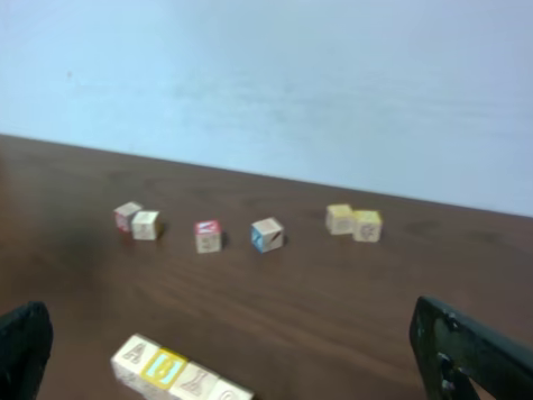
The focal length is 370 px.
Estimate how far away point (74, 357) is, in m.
0.340
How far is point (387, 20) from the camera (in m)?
0.463
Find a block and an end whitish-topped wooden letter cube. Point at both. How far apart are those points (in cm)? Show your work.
Block: at (267, 230), depth ≈ 46.3 cm
End whitish-topped wooden letter cube: at (367, 233), depth ≈ 47.1 cm
Offset in the image plane ≈ 13.1 cm
Depth offset = 47.1 - 46.3 = 0.8 cm
Straight-line distance = sqrt(offset in the image plane^2 + depth offset^2) = sqrt(13.1^2 + 0.8^2) = 13.1 cm
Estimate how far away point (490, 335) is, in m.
0.071
